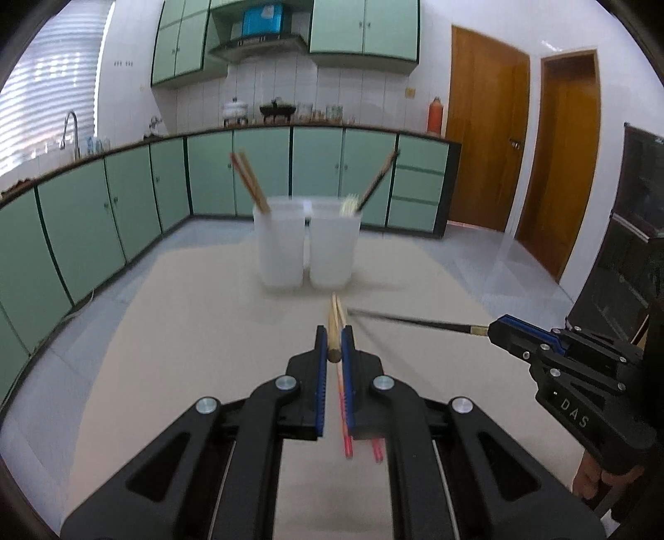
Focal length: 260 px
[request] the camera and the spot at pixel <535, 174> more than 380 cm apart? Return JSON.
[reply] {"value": false}
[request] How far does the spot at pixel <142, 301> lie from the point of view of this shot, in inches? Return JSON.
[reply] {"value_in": 12.8}
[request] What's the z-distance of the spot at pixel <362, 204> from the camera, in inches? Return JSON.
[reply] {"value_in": 13.7}
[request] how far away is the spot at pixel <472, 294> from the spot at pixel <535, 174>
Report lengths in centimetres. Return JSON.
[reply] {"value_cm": 165.9}
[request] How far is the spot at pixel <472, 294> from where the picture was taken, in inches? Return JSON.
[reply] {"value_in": 50.6}
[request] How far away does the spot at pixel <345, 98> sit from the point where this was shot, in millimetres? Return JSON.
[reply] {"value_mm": 1838}
